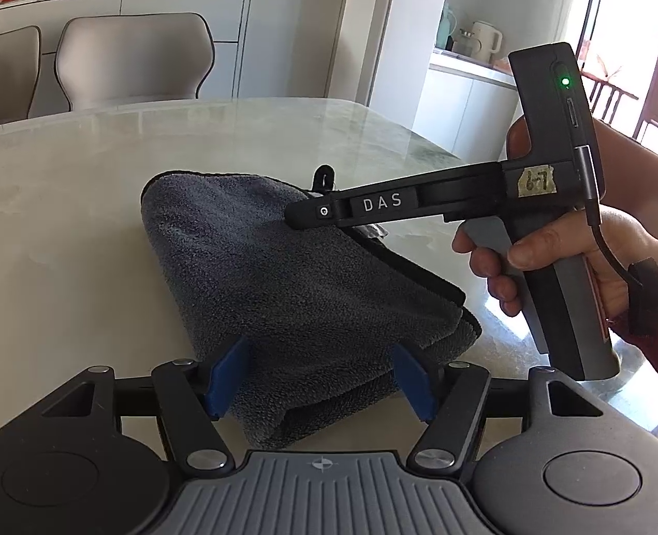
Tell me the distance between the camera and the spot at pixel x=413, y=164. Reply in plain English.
Around 45 centimetres.
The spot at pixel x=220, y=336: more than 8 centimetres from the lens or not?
yep
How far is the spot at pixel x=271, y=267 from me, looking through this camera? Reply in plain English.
Somewhere near 20 centimetres.
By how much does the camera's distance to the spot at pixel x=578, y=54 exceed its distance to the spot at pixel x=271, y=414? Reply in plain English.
156 centimetres behind.
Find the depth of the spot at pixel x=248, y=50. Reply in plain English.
Around 120 centimetres.
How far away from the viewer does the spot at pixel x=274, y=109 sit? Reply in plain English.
Depth: 55 centimetres.
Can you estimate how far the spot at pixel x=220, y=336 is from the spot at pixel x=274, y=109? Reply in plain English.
Close to 47 centimetres.
